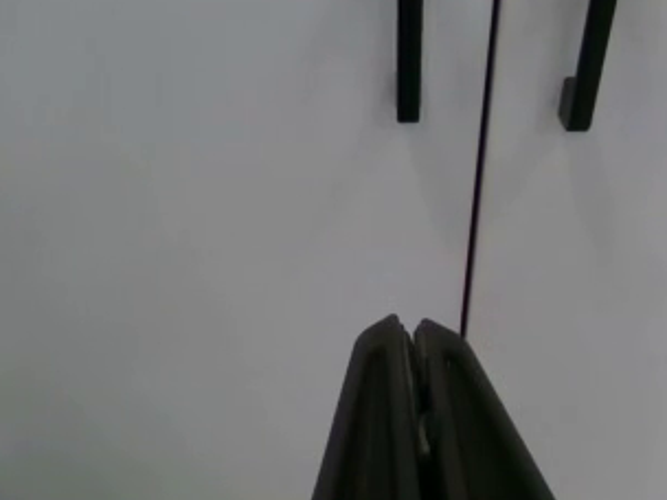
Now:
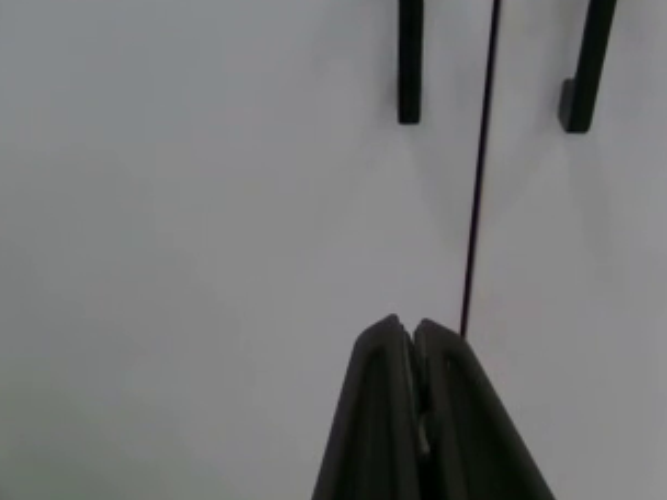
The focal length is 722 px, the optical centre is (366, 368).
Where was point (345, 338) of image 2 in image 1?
[345, 340]
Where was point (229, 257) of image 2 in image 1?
[227, 257]
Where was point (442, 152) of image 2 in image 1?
[441, 152]
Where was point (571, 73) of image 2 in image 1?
[572, 71]
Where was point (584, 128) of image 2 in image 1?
[585, 127]
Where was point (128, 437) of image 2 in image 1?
[126, 437]
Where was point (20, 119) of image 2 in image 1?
[17, 118]
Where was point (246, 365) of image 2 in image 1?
[245, 365]
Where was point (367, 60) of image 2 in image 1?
[366, 59]
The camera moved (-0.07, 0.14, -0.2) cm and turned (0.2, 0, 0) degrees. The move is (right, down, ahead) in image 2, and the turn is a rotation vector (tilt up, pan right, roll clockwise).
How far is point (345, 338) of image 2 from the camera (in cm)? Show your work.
In image 1: (345, 340)
Lens distortion: small
Without the rotation = (345, 340) rotated by (-0.2, 0, 0) degrees = (345, 343)
Shift in y = 343 - 338 = 5 px, too small to triangulate
Depth: about 42.3 cm
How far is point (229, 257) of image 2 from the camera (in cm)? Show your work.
In image 1: (227, 257)
Lens distortion: small
Without the rotation = (227, 257) rotated by (-0.2, 0, 0) degrees = (227, 260)
Shift in y = 260 - 257 = 3 px, too small to triangulate
Depth: about 39.0 cm
